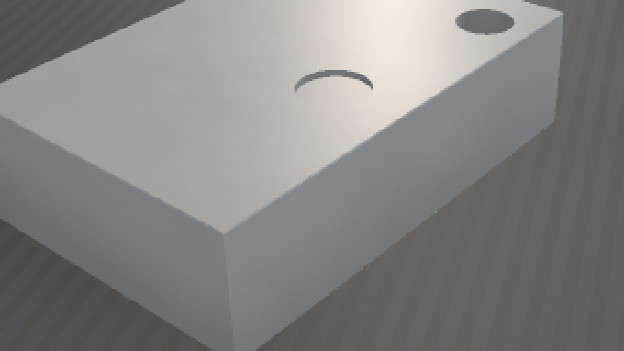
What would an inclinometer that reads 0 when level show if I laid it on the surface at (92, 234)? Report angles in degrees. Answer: 90 deg
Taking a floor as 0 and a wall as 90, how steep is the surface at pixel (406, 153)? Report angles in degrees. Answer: 90 deg
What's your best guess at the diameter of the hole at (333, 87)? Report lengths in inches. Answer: 1 inch
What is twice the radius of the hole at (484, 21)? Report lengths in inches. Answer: 1 inch
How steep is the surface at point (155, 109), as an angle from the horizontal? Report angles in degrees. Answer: 0 deg
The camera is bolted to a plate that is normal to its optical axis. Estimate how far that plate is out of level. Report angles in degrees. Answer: 57 deg
